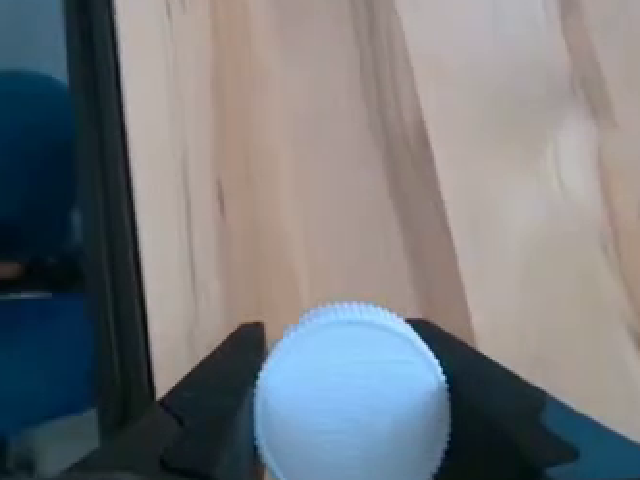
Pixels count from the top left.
**Question:** I'd like the distance from the camera to the spot at pixel x=245, y=91.
**Answer:** Its depth is about 19.3 cm.

**Question:** How much distance separates the camera from the spot at pixel x=218, y=407?
**Answer:** Maybe 7.2 cm.

**Question:** In this photo, does the spot at pixel x=313, y=284 lie less than 30 cm from the point the shot was taken from?
**Answer:** yes

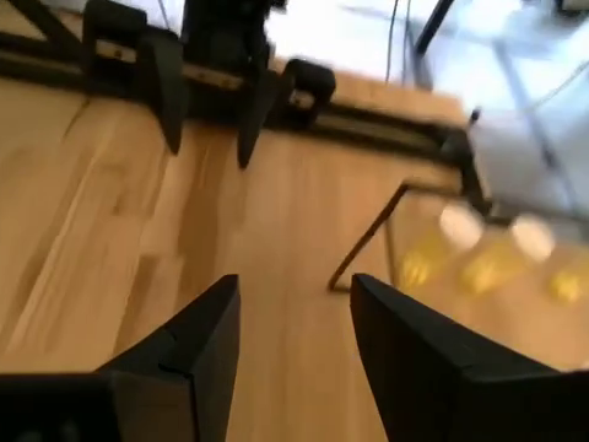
**Question:** I'd like the distance from the camera to the spot at pixel x=36, y=388.
**Answer:** Its depth is about 3.3 cm.

**Question:** How much distance separates the camera from the spot at pixel x=561, y=264?
**Answer:** Maybe 32.9 cm.

**Question:** In this photo, does the spot at pixel x=340, y=117 lie less than 40 cm from the point the shot was taken from?
**Answer:** no

